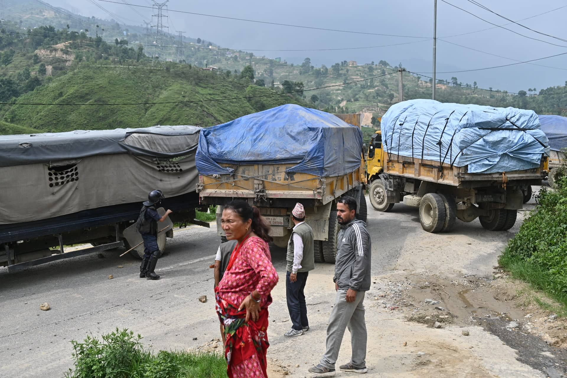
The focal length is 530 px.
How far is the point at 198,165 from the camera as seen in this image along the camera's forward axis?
1009 cm

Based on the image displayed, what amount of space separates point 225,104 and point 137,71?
12445mm

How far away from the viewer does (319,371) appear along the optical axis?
5.05m

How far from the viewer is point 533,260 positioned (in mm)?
8539

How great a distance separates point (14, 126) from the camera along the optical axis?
129ft

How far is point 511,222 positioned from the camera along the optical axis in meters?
12.9

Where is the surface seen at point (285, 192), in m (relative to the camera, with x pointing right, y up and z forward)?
(0.04, -0.07, 9.31)

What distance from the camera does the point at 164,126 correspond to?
1264cm

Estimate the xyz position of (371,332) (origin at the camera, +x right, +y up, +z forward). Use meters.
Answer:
(1.08, -1.75, 6.44)

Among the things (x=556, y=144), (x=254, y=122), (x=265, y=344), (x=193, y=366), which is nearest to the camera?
(x=265, y=344)

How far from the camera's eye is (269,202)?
949 centimetres

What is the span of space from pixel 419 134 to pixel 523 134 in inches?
92.7

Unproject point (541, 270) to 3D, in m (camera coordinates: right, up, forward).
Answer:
(3.97, -1.26, 8.14)

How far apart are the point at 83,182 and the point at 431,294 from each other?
6.59 metres

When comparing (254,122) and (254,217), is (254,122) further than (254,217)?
Yes

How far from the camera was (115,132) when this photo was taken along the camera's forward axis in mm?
10891

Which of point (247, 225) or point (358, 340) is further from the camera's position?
point (358, 340)

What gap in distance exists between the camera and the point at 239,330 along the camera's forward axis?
376cm

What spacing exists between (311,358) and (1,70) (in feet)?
217

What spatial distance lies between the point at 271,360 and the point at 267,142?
491 centimetres

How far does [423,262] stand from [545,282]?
2832 millimetres

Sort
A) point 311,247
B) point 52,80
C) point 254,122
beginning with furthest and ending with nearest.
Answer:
point 52,80, point 254,122, point 311,247

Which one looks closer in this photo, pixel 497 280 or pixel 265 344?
pixel 265 344
